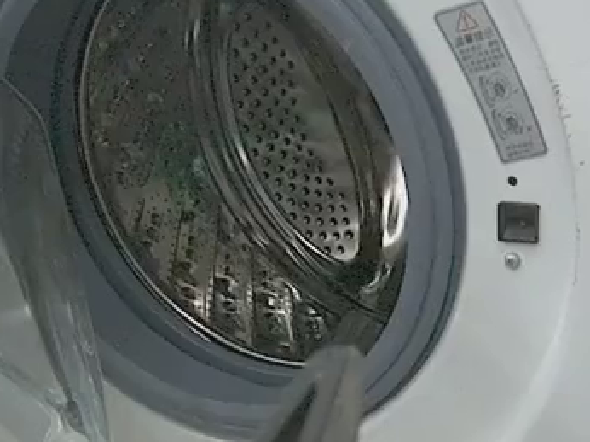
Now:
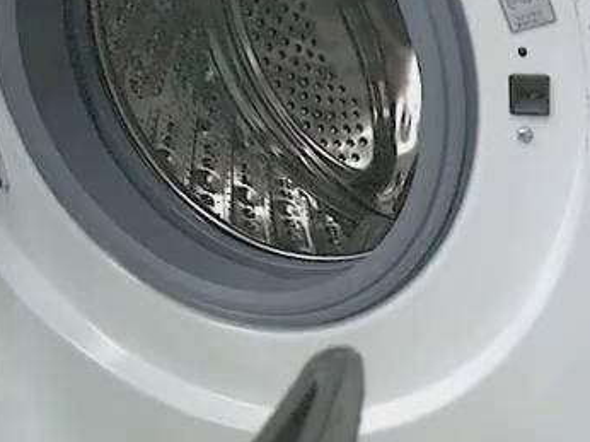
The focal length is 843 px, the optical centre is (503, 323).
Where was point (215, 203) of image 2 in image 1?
[195, 297]
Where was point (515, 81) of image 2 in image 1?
[504, 208]
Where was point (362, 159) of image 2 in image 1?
[348, 251]
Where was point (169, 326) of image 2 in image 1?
[141, 432]
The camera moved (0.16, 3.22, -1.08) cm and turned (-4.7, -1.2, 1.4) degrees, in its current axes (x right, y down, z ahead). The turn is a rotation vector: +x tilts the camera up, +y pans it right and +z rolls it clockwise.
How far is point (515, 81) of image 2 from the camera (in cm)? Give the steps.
Match in image 1: (504, 208)
Lens distortion: small
Corrected for the turn = (504, 208) rotated by (4.7, 1.2, -1.4) degrees = (518, 136)
Shift in y = 136 − 81 = 55 px
Pixels from centre = 136 − 323 = -187 px
Depth = (focal length × move down − pixels from centre × move ahead) / shift = (843 × 3.22 − (-187) × (-1.08)) / 55 = (2714.46 − 201.96) / 55 = 2512.5 / 55 = 45.7 cm
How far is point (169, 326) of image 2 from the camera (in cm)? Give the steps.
Match in image 1: (141, 432)
Lens distortion: small
Corrected for the turn = (141, 432) rotated by (4.7, 1.2, -1.4) degrees = (166, 370)
Shift in y = 370 − 326 = 44 px
Pixels from centre = 370 − 323 = 47 px
Depth = (focal length × move down − pixels from centre × move ahead) / shift = (843 × 3.22 − 47 × (-1.08)) / 44 = (2714.46 − (-50.76)) / 44 = 2765.22 / 44 = 62.8 cm
